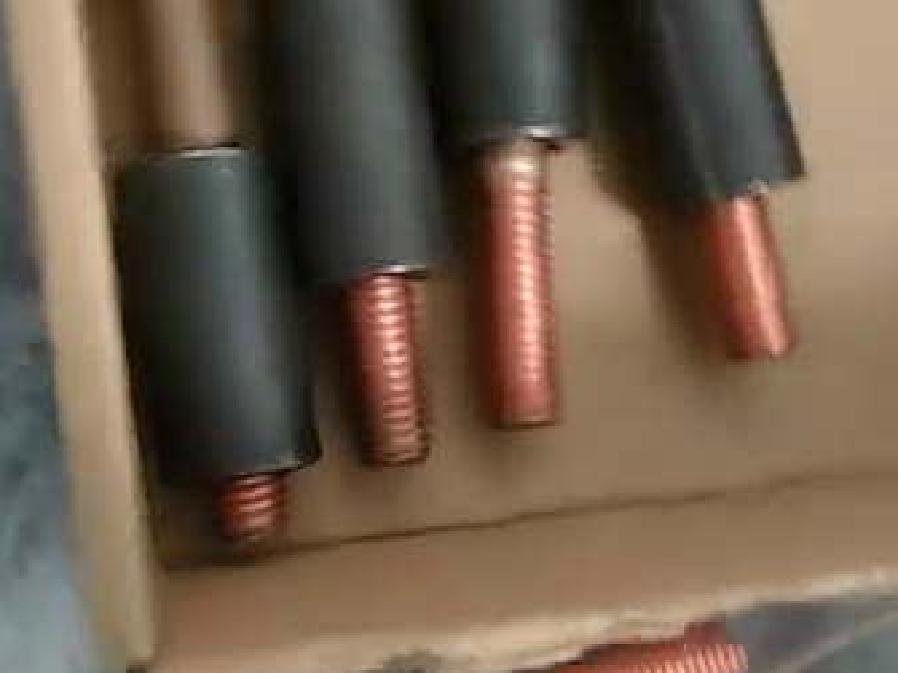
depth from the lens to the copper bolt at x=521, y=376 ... 151 mm.
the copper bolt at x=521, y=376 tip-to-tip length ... 35 mm.
